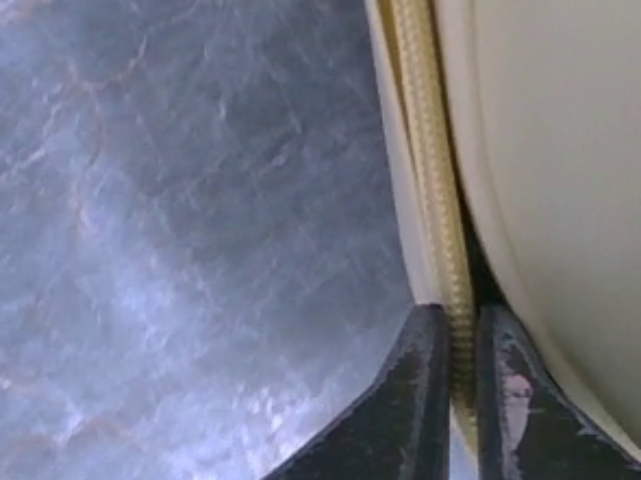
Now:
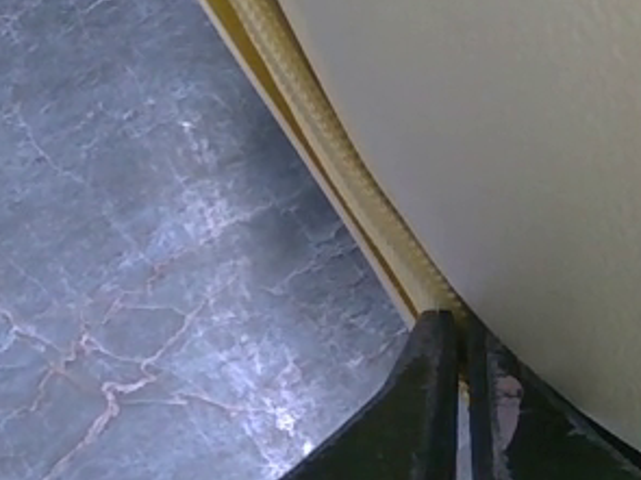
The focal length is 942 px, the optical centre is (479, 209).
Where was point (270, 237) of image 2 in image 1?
hidden
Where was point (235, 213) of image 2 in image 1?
hidden
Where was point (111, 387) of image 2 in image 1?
out of view
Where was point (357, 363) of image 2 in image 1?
out of view
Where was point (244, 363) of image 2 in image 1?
out of view
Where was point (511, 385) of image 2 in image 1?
on the gripper
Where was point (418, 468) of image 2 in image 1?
on the gripper
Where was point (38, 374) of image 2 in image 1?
out of view
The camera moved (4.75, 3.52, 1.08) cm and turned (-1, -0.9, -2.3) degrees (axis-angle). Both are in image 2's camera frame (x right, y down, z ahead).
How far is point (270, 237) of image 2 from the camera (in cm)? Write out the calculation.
In image 1: hidden, so can't triangulate
Depth by eye ≈ 25.9 cm
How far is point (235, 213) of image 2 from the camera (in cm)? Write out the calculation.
In image 1: hidden, so can't triangulate
Depth by eye ≈ 25.6 cm
